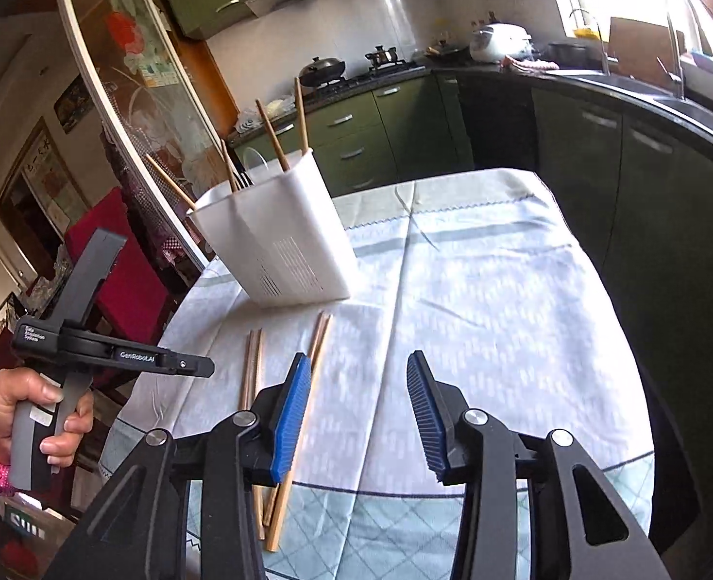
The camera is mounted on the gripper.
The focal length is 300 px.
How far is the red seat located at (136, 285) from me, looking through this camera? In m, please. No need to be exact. 0.99
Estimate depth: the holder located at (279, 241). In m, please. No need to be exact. 0.28
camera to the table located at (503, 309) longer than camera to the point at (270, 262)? no
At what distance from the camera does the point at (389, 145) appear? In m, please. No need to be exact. 1.66
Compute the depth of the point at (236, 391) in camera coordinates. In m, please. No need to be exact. 0.29
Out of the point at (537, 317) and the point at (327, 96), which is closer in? point at (537, 317)
